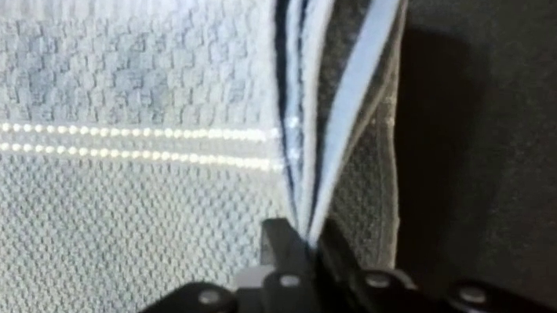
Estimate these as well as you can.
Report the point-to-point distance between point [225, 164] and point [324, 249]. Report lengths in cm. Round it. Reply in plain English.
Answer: That's roughly 7 centimeters.
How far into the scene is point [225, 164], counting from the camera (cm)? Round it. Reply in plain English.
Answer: I'd say 21 centimeters.
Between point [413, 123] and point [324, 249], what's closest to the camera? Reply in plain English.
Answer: Point [324, 249] is closer to the camera.
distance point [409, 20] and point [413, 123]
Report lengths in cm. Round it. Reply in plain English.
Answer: My estimate is 4 centimeters.
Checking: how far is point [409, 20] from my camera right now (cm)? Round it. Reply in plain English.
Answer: 25 centimeters, roughly.
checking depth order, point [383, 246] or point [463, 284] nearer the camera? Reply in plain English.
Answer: Going with point [463, 284].
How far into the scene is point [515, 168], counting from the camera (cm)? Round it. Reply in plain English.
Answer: I'd say 25 centimeters.
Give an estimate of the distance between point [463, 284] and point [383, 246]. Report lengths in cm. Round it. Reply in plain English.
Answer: I'd say 8 centimeters.
